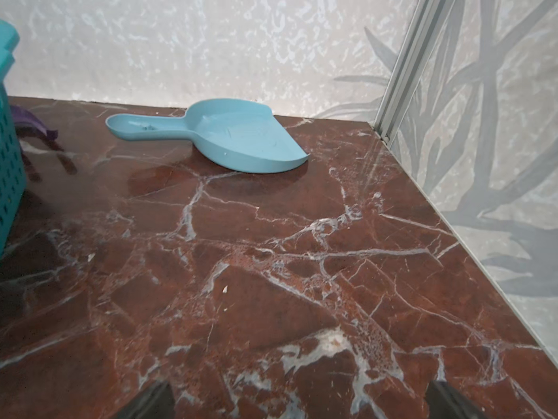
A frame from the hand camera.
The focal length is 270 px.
Question: Exercise: find the lateral displacement from the fingertips to the blue dustpan near (240, 136).
Answer: That's 0.078 m left.

Question: In the end effector frame, what up/down move lines me up with the blue dustpan near (240, 136)?
Answer: Approximately 0.046 m up.

Question: Where along the depth axis is the blue dustpan near (240, 136), counting from the camera?
Answer: Approximately 0.333 m.

